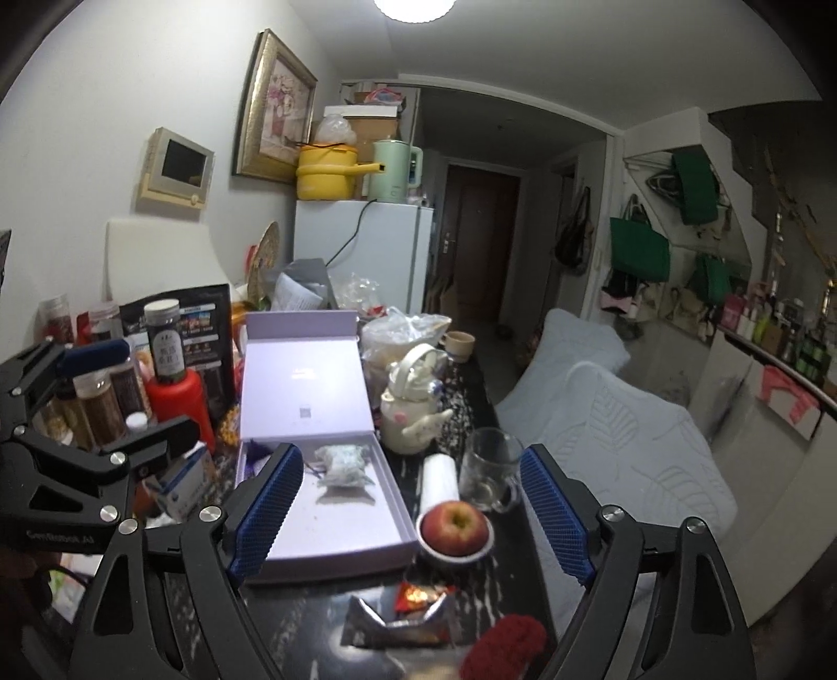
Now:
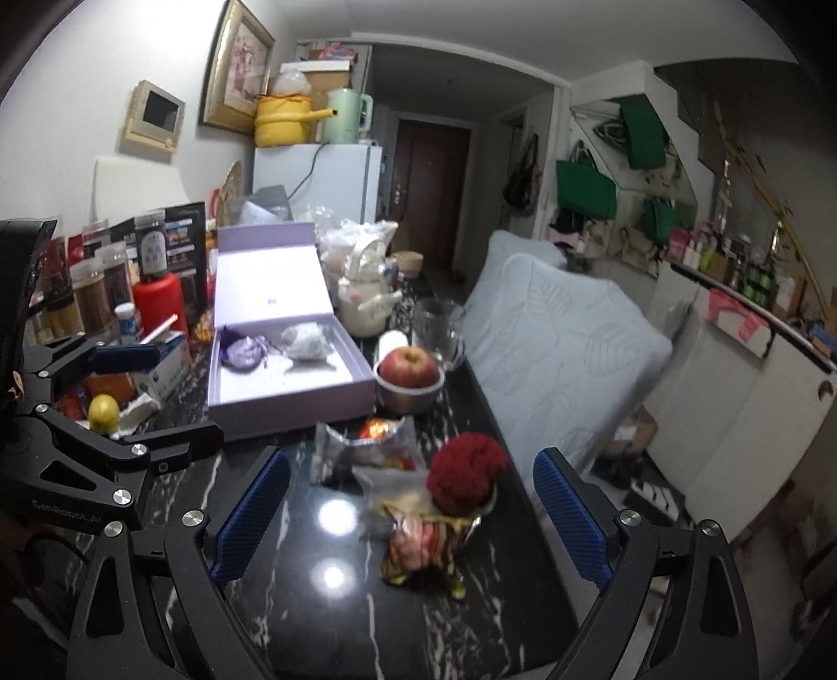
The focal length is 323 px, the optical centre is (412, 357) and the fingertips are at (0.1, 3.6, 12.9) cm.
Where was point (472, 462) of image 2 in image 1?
[509, 655]
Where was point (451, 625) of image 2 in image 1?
out of view
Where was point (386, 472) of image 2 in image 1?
[421, 653]
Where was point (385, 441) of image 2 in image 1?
[422, 623]
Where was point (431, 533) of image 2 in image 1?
out of view
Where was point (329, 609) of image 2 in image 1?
out of view
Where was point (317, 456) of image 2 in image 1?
[349, 624]
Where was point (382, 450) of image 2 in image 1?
[418, 629]
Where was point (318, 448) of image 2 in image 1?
[351, 616]
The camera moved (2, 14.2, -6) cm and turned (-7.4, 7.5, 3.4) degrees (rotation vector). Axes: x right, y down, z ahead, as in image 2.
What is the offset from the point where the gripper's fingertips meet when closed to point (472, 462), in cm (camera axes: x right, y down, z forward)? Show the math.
Same point in image 1: (509, 655)
Lens distortion: too large to triangulate
Depth by eye ≈ 29.2 cm
Right of the camera ≈ 5.7 cm
Down from the camera ≈ 10.0 cm
Offset = (right, down, depth) - fingertips = (5.7, 10.0, 29.2) - (0.1, 3.6, 12.9) = (5.6, 6.4, 16.3) cm
Is that point where the fingertips would close? no
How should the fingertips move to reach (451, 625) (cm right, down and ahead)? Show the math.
Same point in image 1: out of view, so can't triangulate
Depth by eye ≈ 20.1 cm
Right of the camera ≈ 3.4 cm
Down from the camera ≈ 22.6 cm
Offset = (right, down, depth) - fingertips = (3.4, 22.6, 20.1) - (0.1, 3.6, 12.9) = (3.3, 19.0, 7.2) cm
Is that point where the fingertips would close? no
